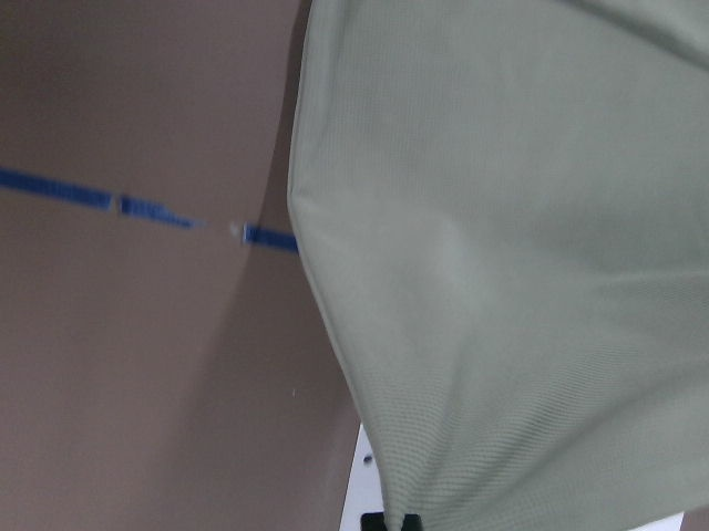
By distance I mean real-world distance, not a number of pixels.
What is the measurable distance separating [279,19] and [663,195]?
0.951ft

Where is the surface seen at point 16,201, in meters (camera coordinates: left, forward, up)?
(0.189, 0.287, 0.037)

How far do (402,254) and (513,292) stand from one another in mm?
78

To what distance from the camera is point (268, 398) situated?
328mm

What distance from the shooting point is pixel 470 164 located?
335 millimetres

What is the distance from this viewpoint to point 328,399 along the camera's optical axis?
336 millimetres

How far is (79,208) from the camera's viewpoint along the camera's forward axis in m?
0.294

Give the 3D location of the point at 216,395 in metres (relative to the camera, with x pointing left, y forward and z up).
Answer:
(0.086, 0.322, -0.079)

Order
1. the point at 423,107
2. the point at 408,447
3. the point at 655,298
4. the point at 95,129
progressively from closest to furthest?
the point at 408,447 < the point at 95,129 < the point at 423,107 < the point at 655,298

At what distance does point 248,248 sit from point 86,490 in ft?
0.580

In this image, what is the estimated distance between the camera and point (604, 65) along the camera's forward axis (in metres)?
0.350

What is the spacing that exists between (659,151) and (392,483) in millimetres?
323

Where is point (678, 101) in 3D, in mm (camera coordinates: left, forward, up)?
(-230, 365, 119)

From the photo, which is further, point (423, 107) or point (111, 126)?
point (423, 107)

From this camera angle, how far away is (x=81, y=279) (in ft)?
0.979

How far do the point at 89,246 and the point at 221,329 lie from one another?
89mm

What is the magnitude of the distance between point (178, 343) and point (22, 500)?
0.427 ft

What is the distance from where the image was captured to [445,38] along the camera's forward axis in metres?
0.324

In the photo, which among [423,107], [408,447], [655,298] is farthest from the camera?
[655,298]

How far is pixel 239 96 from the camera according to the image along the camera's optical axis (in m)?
0.304

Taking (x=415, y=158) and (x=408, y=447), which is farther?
(x=415, y=158)

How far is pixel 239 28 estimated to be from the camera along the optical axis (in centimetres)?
30.0
